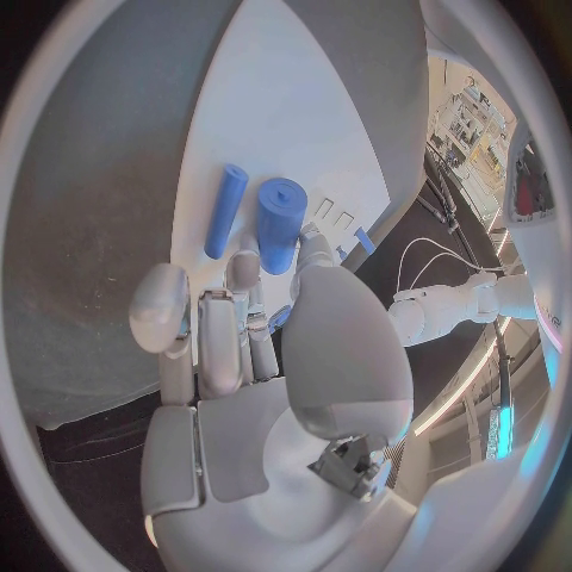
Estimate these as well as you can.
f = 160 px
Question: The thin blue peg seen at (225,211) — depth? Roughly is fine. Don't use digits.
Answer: eighty-five millimetres

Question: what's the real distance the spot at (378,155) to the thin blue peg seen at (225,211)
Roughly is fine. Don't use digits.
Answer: one hundred ninety-six millimetres

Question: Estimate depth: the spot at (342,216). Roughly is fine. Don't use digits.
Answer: one hundred seventy millimetres

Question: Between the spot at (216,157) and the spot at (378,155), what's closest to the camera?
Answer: the spot at (216,157)

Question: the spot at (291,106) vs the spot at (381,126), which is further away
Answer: the spot at (381,126)

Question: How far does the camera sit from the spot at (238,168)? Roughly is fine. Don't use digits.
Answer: eighty-two millimetres

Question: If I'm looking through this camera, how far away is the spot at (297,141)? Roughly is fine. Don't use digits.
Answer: ninety-three millimetres

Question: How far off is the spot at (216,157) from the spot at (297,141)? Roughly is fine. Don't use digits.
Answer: fifty-five millimetres

